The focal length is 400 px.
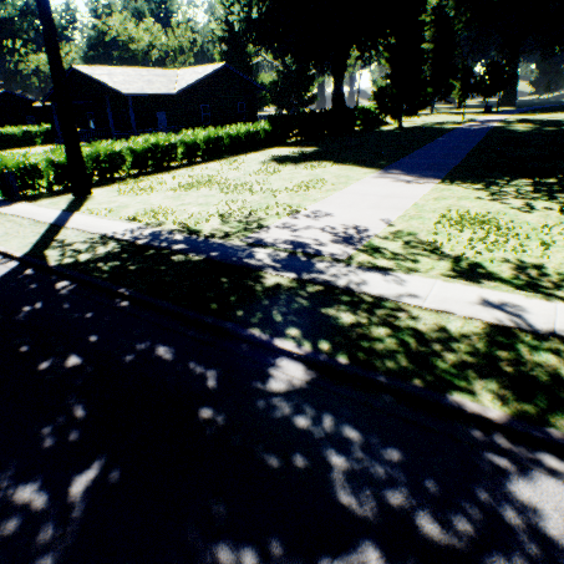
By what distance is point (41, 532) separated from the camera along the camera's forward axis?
3.53 metres

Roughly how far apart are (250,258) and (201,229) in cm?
314

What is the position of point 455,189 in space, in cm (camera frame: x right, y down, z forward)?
(625, -341, 1466)

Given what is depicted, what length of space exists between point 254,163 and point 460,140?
15.9 m

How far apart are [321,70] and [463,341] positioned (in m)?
44.3

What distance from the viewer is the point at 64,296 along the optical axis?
25.3 feet

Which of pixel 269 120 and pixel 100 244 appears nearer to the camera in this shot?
pixel 100 244

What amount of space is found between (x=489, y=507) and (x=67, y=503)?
12.4ft

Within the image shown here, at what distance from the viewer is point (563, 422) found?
175 inches

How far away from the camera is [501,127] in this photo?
36265 mm

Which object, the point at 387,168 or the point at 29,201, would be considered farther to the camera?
the point at 387,168

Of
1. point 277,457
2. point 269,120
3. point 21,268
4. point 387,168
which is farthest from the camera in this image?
point 269,120

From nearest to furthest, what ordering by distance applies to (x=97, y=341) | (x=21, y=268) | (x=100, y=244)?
1. (x=97, y=341)
2. (x=21, y=268)
3. (x=100, y=244)

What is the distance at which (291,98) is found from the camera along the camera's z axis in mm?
65872

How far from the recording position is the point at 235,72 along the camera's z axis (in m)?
33.5

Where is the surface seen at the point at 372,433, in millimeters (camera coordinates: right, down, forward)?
(954, 1596, 4498)

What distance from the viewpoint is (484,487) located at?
3.92m

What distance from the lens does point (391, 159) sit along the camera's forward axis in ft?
71.8

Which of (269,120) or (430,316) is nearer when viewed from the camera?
(430,316)

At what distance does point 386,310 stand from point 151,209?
1009 cm

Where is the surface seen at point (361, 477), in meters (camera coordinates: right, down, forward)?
(0.74, 1.83, 4.02)

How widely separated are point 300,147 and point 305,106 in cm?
4233

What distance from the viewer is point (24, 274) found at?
8834 mm
